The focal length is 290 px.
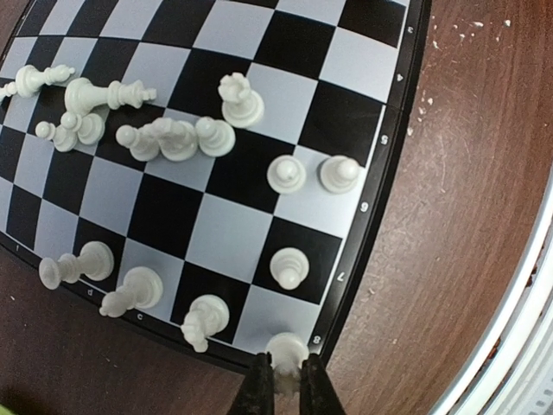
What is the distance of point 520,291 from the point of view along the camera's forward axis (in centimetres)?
13.9

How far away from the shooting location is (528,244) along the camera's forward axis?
138mm

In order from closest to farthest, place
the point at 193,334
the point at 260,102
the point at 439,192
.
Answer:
1. the point at 193,334
2. the point at 260,102
3. the point at 439,192

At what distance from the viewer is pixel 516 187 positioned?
137 mm

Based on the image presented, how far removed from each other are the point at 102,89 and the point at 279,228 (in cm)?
10.7

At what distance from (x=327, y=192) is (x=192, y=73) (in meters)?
0.084

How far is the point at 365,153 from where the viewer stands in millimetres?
122

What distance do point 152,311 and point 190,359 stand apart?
1.55 inches

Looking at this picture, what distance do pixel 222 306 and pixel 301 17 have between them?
0.140 m

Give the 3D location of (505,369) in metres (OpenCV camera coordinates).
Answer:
(0.152, 0.105, 0.140)

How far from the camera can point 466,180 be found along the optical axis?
0.452ft

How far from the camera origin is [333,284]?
123mm

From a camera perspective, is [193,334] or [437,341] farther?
[437,341]

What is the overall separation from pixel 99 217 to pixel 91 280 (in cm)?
3.3

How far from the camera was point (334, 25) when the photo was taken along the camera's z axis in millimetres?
120

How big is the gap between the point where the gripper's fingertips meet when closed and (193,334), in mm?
35

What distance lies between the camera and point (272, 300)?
0.124 m

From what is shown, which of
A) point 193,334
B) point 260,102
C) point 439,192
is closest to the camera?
point 193,334

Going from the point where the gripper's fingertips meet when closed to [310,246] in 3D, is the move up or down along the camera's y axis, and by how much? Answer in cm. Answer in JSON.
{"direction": "up", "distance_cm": 4.0}

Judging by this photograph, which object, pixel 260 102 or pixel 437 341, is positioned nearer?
pixel 260 102

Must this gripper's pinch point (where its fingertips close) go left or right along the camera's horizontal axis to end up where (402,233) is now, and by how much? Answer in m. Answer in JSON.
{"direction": "right", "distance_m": 0.058}

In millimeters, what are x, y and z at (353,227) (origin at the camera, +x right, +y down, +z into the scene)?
(30, 5, 123)

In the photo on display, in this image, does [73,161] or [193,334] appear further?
[73,161]

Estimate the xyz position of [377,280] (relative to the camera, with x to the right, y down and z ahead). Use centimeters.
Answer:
(4.7, 3.3, 14.0)

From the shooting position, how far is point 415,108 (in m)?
0.137

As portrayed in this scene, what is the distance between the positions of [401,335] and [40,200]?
21.4 cm

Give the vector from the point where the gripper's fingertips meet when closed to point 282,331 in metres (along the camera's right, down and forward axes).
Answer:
(-0.002, -0.001, 0.031)
